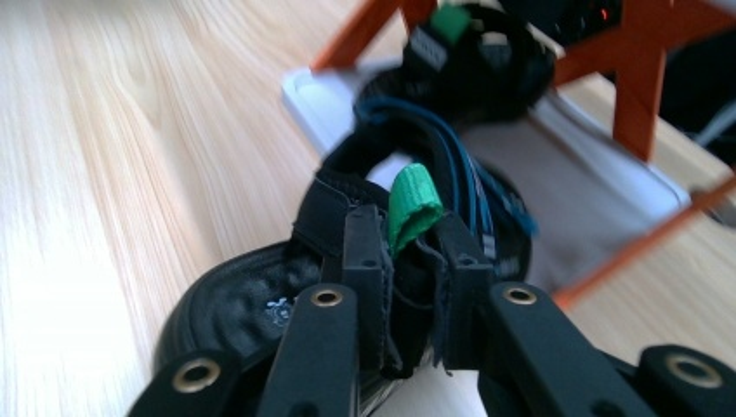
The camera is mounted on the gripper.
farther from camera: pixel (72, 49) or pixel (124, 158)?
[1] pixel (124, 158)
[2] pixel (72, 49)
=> 2
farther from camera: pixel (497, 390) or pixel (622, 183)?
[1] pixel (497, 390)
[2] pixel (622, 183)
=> 2
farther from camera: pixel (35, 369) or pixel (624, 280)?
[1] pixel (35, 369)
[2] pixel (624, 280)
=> 2
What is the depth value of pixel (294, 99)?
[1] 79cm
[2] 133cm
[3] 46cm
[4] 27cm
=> 4
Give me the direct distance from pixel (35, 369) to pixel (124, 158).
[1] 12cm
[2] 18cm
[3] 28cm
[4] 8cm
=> 1
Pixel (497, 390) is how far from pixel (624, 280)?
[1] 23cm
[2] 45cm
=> 1
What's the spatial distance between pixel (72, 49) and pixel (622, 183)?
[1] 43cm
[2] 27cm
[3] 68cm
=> 1
